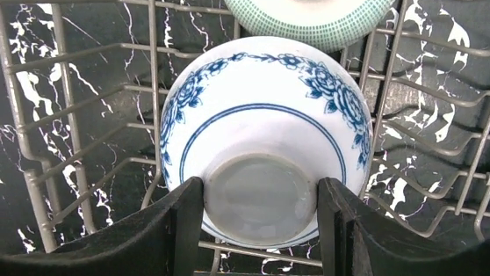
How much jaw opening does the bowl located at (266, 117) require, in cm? Just about 9.9 cm.
